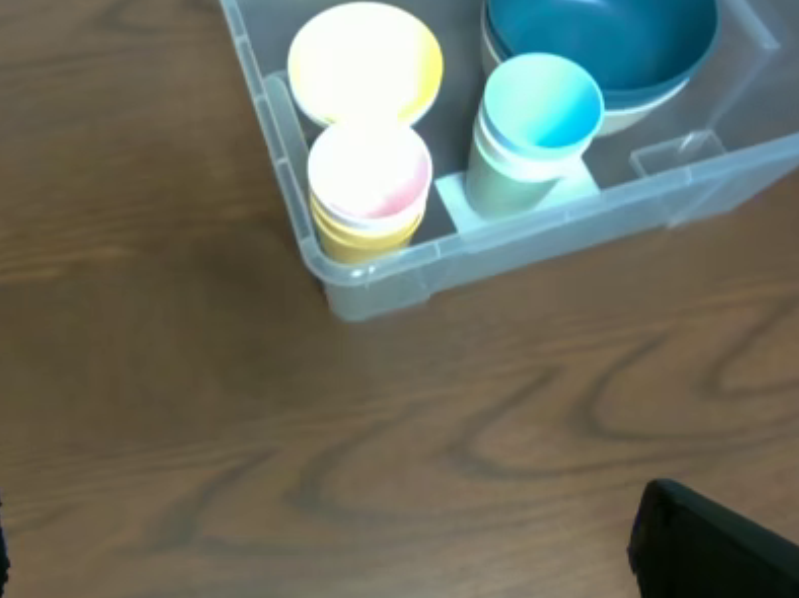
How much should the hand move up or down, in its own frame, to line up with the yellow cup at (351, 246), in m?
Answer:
down 0.088 metres
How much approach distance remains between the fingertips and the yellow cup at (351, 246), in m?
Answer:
0.311 metres
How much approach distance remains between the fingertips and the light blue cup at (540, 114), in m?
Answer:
0.371 metres
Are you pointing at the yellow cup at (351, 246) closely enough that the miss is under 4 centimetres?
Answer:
no
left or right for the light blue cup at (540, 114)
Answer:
right
